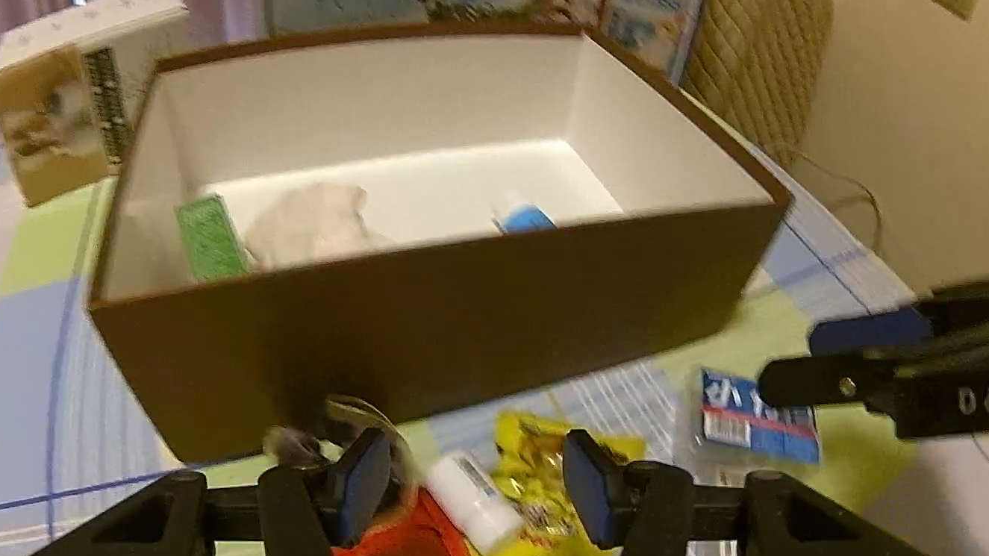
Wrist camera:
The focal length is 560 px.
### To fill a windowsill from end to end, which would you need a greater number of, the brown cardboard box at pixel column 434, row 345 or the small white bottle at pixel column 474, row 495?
the small white bottle

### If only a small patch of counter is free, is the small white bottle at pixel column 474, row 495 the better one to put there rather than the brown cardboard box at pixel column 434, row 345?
yes

